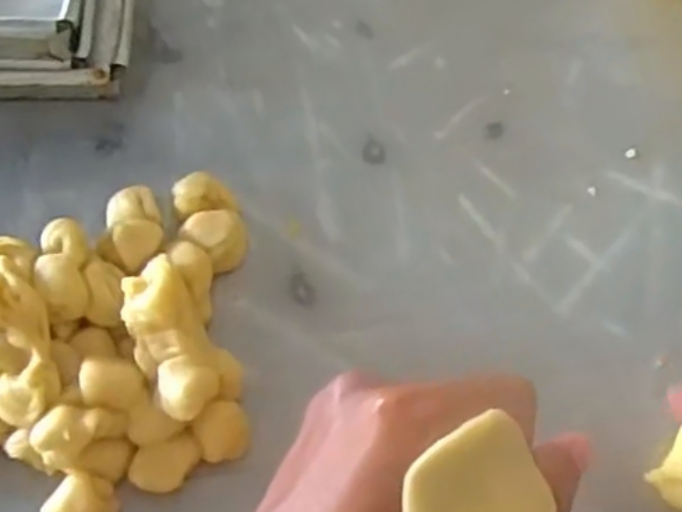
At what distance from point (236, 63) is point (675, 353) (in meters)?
0.222

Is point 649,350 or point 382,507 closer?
point 382,507

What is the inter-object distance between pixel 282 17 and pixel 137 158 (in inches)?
3.78

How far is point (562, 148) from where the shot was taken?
40.8 centimetres

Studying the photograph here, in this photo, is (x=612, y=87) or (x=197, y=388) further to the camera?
(x=612, y=87)

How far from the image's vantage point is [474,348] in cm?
36.7

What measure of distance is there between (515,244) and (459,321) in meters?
0.043

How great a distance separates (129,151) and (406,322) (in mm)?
143

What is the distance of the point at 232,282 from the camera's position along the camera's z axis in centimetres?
37.8

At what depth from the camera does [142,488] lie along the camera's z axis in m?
0.331

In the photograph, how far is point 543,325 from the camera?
1.227 ft

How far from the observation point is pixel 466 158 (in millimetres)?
404

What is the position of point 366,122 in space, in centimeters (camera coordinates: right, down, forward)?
(1.0, -5.9, 40.5)

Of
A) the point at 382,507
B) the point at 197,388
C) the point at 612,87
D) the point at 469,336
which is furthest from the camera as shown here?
the point at 612,87

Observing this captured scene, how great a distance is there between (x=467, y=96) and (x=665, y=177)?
91mm

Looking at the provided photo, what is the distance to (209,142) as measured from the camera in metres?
0.398

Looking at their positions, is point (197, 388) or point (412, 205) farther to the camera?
point (412, 205)

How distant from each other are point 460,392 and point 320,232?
0.127 meters

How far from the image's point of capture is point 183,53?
41.5 centimetres

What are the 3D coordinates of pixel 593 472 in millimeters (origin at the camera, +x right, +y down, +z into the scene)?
(92, 80, 348)

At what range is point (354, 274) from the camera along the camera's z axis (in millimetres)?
378

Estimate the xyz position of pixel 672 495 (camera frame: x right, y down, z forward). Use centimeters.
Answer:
(11.8, 8.6, 33.9)

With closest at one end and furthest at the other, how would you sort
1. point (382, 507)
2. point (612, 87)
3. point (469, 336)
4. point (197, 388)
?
point (382, 507) < point (197, 388) < point (469, 336) < point (612, 87)
